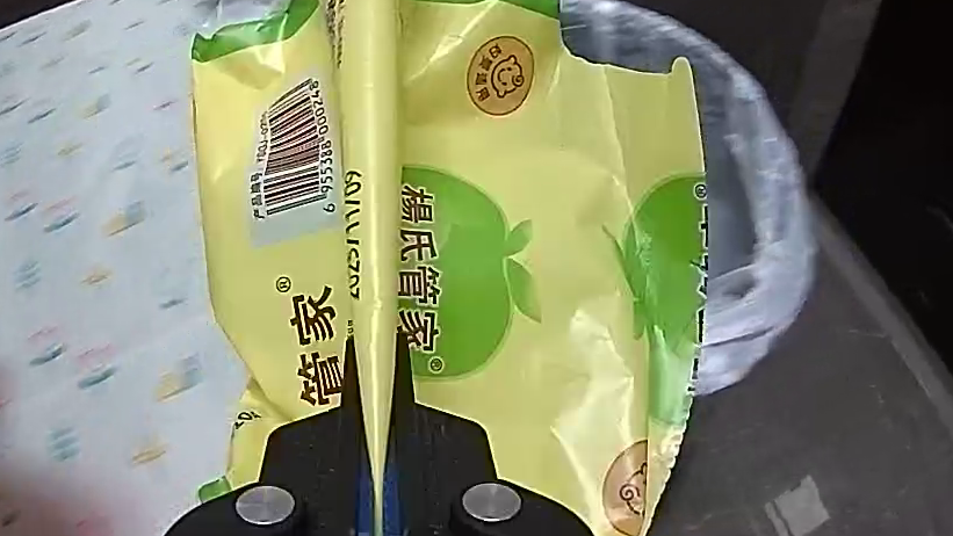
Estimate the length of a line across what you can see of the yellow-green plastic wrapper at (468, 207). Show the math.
Actual size ~ 11.6 cm
Edge pixels: (201, 207), (702, 207)
Size in pixels = 702 - 201 = 501 px
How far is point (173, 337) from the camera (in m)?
0.292
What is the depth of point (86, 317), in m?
0.305
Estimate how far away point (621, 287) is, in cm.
13.8
